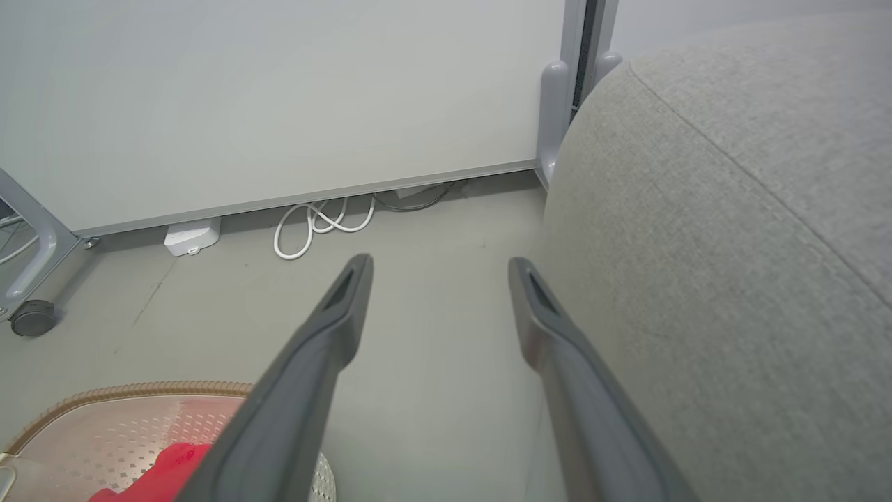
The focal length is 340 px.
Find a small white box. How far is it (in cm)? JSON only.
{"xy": [191, 238], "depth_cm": 65.3}
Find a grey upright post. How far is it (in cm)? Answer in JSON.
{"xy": [555, 112], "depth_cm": 53.7}
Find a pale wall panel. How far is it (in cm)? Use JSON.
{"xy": [279, 91], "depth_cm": 48.7}
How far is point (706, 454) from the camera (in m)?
0.132
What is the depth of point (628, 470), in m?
0.053
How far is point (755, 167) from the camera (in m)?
0.139
